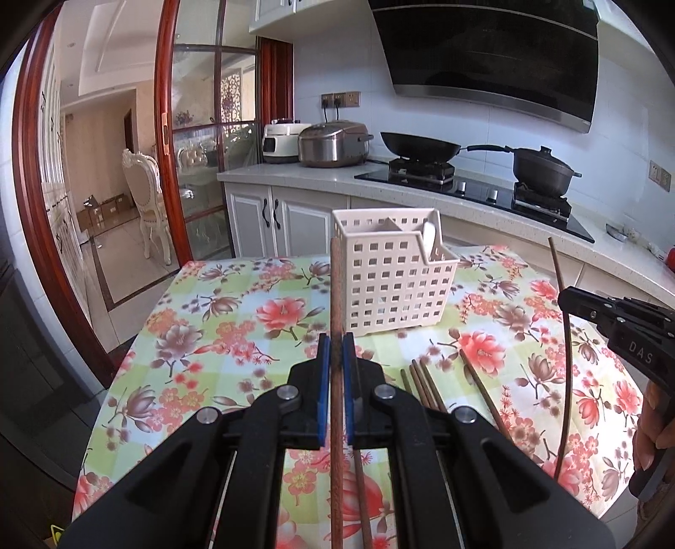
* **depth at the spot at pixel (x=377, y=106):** 1.135 m
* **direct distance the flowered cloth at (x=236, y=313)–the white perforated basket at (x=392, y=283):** 0.241 m
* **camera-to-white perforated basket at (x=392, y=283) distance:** 0.302 m
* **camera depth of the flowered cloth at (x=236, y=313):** 0.383 m
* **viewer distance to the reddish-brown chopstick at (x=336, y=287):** 0.156 m
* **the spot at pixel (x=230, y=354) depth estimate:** 0.311 m
